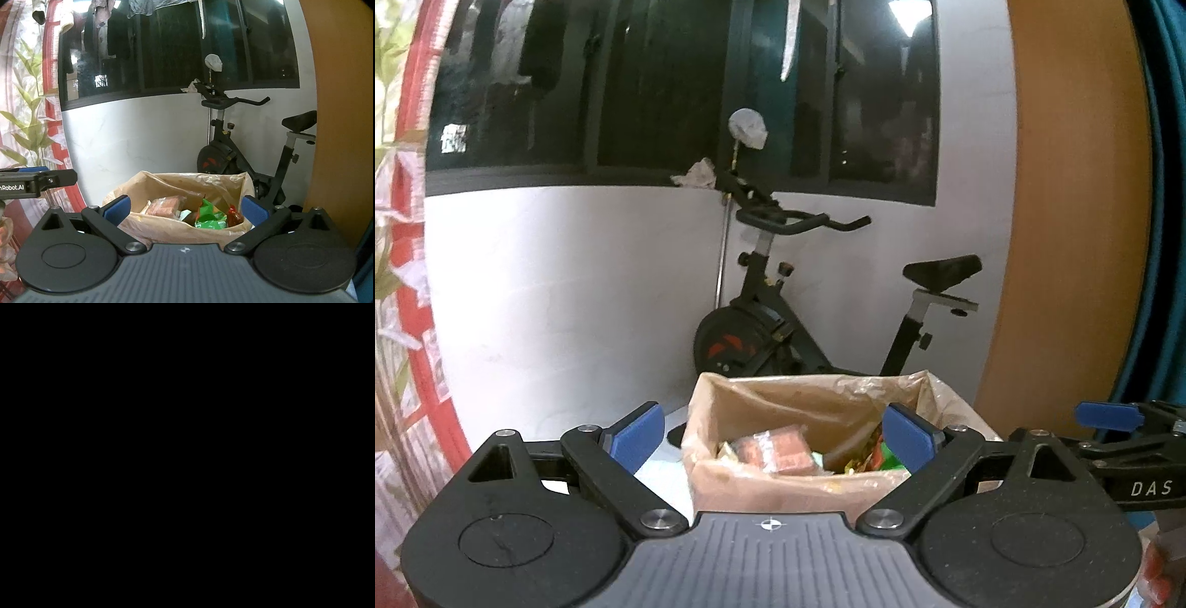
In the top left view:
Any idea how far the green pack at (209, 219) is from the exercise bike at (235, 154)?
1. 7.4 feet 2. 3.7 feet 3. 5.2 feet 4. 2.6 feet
2. 3.7 feet
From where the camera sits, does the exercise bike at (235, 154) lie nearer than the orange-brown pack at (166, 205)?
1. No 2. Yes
1. No
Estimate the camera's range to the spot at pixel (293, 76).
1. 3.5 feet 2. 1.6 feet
1. 3.5 feet
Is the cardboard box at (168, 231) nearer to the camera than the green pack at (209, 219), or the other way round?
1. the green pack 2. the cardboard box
2. the cardboard box
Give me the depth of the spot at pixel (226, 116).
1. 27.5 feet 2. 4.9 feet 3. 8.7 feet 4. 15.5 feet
2. 4.9 feet
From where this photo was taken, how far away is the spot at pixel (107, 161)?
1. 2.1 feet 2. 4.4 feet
2. 4.4 feet
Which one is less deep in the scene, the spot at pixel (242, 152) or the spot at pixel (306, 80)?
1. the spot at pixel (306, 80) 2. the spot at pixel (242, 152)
1. the spot at pixel (306, 80)
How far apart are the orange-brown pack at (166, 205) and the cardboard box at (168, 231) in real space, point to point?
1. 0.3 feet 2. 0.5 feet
2. 0.5 feet
